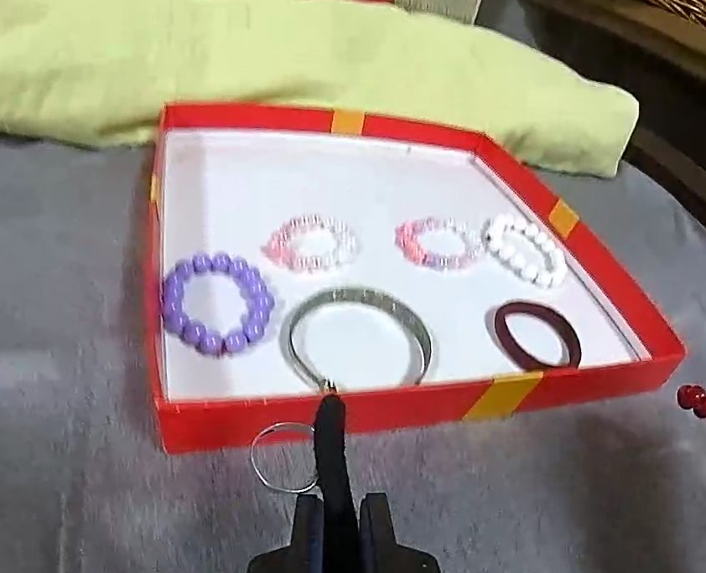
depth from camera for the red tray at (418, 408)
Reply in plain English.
Roughly 0.19 m from the viewpoint.

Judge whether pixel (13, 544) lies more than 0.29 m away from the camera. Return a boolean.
False

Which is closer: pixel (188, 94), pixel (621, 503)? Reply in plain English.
Pixel (621, 503), I think.

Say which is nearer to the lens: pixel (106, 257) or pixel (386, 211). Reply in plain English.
Pixel (106, 257).

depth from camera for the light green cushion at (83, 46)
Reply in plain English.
The light green cushion at (83, 46) sits about 0.30 m away.

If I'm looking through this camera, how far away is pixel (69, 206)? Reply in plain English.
Estimated at 0.28 m.

